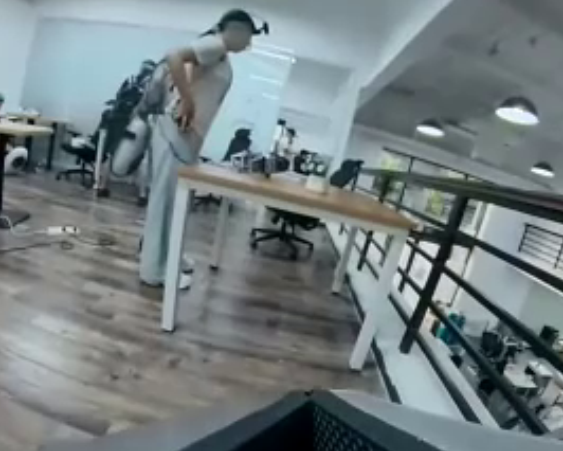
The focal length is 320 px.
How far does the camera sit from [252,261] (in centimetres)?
264.0

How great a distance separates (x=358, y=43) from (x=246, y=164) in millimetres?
3643

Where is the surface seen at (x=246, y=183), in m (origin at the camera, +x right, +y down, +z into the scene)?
(-0.141, -0.170, 1.277)

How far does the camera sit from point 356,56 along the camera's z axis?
425.6 centimetres

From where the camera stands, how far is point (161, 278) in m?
1.857

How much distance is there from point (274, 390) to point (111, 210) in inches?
107.69

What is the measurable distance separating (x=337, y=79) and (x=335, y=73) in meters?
0.142

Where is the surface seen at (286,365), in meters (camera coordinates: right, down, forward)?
(0.018, 0.641, 1.394)

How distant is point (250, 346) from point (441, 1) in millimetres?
2526

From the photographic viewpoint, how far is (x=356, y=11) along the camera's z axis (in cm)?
404.2

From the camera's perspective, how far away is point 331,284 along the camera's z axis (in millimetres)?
2498

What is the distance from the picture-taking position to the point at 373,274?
2386mm

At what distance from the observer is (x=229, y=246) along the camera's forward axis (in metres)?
2.880

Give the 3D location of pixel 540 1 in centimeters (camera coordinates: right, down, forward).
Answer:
(293.6, -263.9, 254.8)

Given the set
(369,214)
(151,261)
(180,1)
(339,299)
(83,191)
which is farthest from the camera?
(180,1)

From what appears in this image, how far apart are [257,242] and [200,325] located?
1563mm

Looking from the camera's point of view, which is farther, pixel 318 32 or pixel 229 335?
pixel 318 32

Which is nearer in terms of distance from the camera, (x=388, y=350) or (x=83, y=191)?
(x=388, y=350)

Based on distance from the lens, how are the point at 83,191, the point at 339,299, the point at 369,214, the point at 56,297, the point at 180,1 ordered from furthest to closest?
the point at 180,1 → the point at 83,191 → the point at 339,299 → the point at 56,297 → the point at 369,214

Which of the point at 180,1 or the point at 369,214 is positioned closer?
the point at 369,214

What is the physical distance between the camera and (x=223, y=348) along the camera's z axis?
1.429 metres

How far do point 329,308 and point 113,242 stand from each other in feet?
5.557

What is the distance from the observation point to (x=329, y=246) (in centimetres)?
370.6
